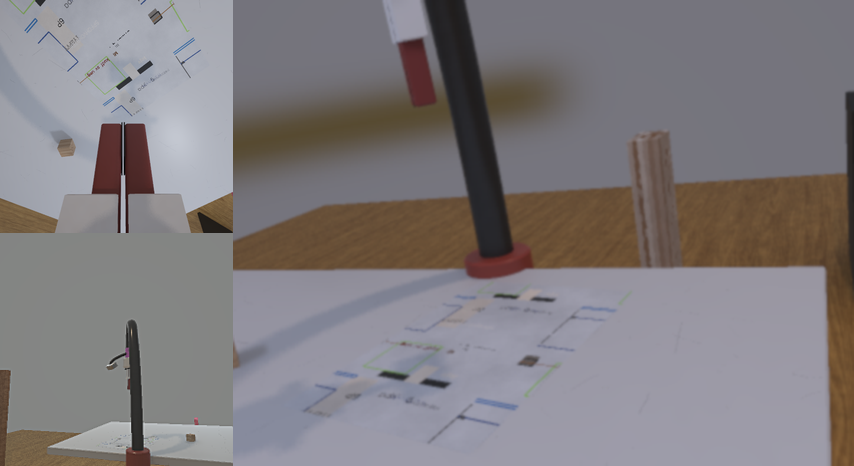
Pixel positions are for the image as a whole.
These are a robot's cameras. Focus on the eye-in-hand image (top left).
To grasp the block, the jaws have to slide left.
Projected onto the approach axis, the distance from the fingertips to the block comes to twenty centimetres.
